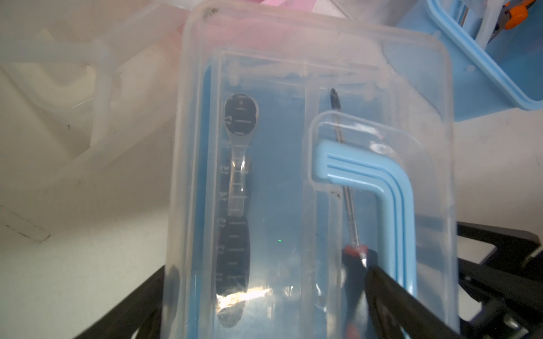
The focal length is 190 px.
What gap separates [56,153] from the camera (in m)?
0.177

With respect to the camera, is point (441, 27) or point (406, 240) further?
point (441, 27)

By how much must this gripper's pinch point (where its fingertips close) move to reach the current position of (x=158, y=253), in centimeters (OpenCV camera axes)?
(-11.0, 2.8, 9.0)

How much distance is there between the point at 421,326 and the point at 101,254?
0.242 m

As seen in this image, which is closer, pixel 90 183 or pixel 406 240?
pixel 406 240

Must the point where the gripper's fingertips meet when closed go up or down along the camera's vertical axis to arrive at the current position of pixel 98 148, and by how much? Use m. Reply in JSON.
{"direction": "up", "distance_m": 0.068}

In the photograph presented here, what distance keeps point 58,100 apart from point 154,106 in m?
0.084

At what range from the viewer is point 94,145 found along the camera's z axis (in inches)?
7.17

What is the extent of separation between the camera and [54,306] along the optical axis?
171mm

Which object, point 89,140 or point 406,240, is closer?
point 406,240

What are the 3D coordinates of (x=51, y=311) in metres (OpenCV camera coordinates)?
(-0.198, 0.121, 0.170)

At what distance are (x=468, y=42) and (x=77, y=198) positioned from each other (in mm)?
383

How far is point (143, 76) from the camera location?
191mm

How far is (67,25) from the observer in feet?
0.599

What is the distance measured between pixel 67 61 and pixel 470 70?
0.386 m

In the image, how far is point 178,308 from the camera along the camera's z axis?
0.092m

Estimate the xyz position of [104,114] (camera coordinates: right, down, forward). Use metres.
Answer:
(-0.162, -0.049, 0.184)

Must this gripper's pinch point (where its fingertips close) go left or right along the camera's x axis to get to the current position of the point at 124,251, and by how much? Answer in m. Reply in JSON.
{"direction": "left", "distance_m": 0.141}

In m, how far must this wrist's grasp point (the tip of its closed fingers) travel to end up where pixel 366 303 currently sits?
0.048

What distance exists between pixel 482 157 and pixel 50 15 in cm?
51.1

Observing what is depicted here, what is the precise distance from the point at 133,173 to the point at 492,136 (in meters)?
0.442

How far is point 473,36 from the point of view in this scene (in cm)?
19.7

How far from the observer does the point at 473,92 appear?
194 millimetres

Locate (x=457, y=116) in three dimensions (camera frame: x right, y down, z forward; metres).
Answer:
(0.222, -0.058, 0.226)

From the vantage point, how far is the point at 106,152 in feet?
0.603
